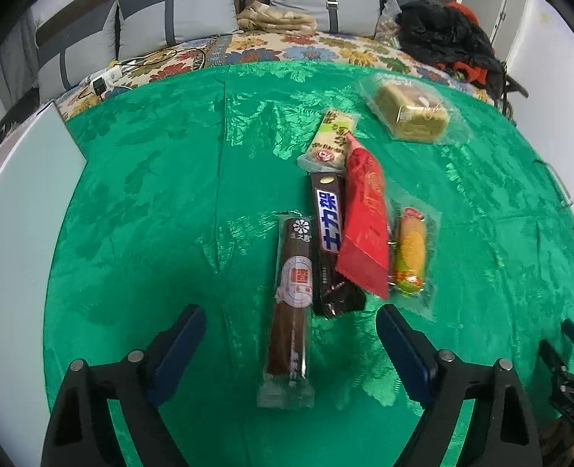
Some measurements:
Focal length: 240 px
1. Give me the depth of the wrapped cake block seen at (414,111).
Somewhere near 19.1 cm.
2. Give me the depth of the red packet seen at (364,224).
Somewhere near 12.3 cm.
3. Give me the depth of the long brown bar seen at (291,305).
Somewhere near 12.1 cm.
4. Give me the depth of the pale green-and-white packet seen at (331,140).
Somewhere near 18.9 cm.
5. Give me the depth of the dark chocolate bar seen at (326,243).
Somewhere near 13.9 cm.
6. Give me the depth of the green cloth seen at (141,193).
Somewhere near 17.5 cm.
